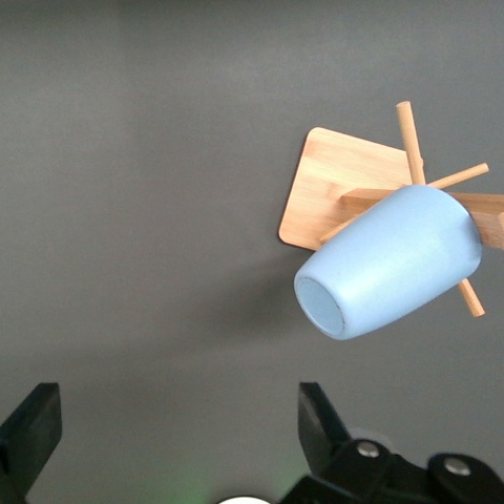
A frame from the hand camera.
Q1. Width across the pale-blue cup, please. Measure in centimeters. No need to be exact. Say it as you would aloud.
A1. seven centimetres

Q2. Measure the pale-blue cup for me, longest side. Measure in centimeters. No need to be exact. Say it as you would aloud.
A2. twelve centimetres

